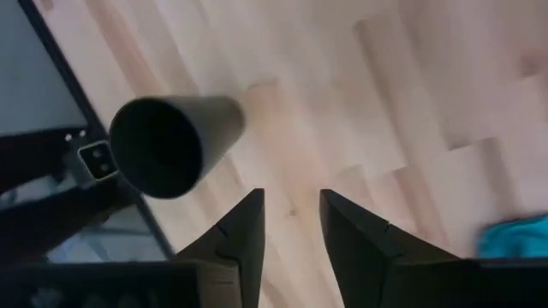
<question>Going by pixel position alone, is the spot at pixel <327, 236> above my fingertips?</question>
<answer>No.</answer>
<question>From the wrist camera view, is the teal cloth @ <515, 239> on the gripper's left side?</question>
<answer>no</answer>
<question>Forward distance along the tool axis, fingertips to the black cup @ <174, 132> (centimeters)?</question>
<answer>Approx. 16.3 cm.</answer>
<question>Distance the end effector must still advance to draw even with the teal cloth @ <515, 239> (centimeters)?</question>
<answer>Approximately 13.6 cm.</answer>
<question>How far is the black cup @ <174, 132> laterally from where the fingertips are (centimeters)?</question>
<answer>For the black cup @ <174, 132>: 10.6 cm left.</answer>
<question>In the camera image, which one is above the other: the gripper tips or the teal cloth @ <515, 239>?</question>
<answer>The gripper tips appear above the teal cloth @ <515, 239> in the camera image.</answer>
